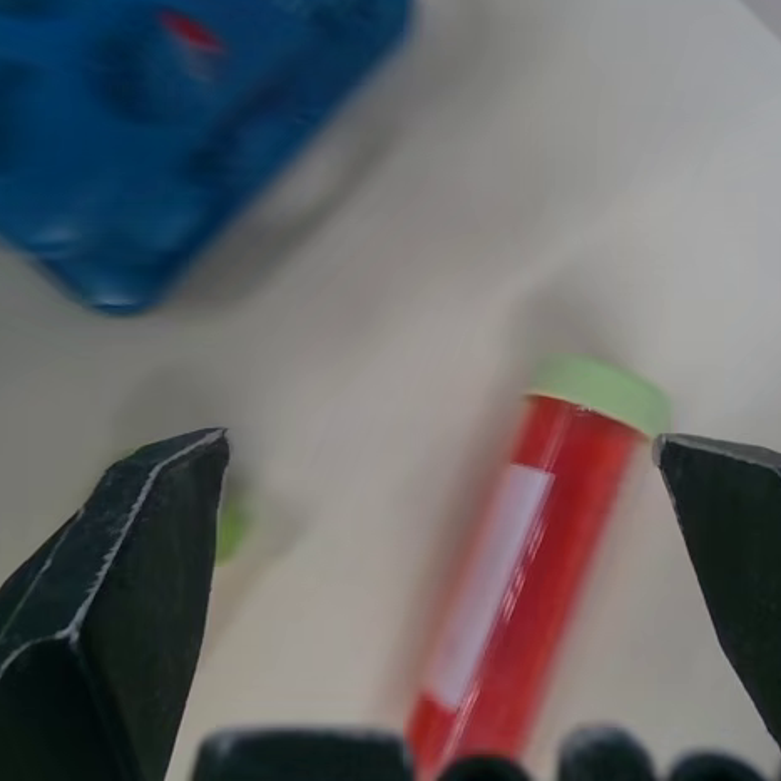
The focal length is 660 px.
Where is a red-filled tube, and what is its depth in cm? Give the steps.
Location: (591, 412)
Opposite edges: (471, 552), (573, 597)
Size in the image = √((573 - 471)² + (597 - 552)²) = 111 px
True size ≈ 2.8 cm
Depth = focal length × true size / size in the image = 660 × 2.8 / 111 = 16.6 cm
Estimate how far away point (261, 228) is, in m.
0.18
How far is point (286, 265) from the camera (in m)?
0.18
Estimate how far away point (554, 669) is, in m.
0.17
